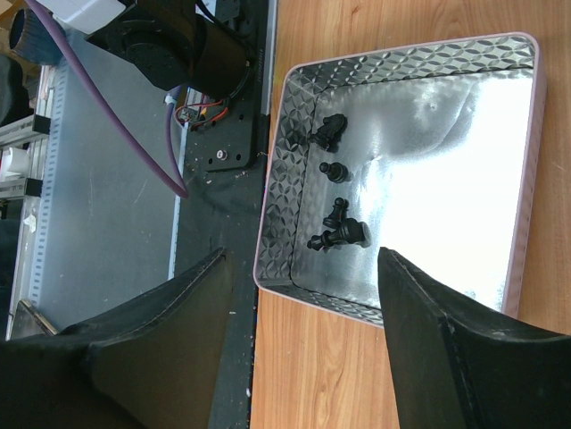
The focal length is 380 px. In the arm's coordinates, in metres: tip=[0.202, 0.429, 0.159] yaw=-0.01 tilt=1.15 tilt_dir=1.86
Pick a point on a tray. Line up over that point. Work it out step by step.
Tray: pixel (441, 102)
Where the gripper would land: (411, 268)
Error right in the picture ≈ 0.030 m
Error up in the picture ≈ 0.115 m
Picture right, in the arm's axes = (cos(yaw), sin(yaw)) = (cos(-0.01), sin(-0.01)) = (1.000, -0.010)
Picture up, in the arm's axes = (-sin(yaw), cos(yaw)) = (0.010, 1.000)
Move = error right × picture right + error up × picture up = 0.030 × (1.000, -0.010) + 0.115 × (0.010, 1.000) = (0.031, 0.115) m
New position = tip + move = (0.202, 0.429) + (0.031, 0.115) = (0.233, 0.544) m
Distance to move = √(0.031² + 0.115²) = 0.119 m
Lined up before the move (within 0.02 m)? 0.119 ≥ 0.02, so no
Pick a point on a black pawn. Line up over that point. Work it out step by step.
Black pawn: pixel (331, 222)
Where the gripper would land: (411, 268)
Error right in the picture ≈ -0.055 m
Error up in the picture ≈ 0.036 m
Picture right, in the arm's axes = (cos(yaw), sin(yaw)) = (cos(-0.01), sin(-0.01)) = (1.000, -0.010)
Picture up, in the arm's axes = (-sin(yaw), cos(yaw)) = (0.010, 1.000)
Move = error right × picture right + error up × picture up = -0.055 × (1.000, -0.010) + 0.036 × (0.010, 1.000) = (-0.055, 0.037) m
New position = tip + move = (0.202, 0.429) + (-0.055, 0.037) = (0.147, 0.466) m
Distance to move = √((-0.055)² + 0.037²) = 0.066 m
Lined up before the move (within 0.02 m)? 0.066 ≥ 0.02, so no
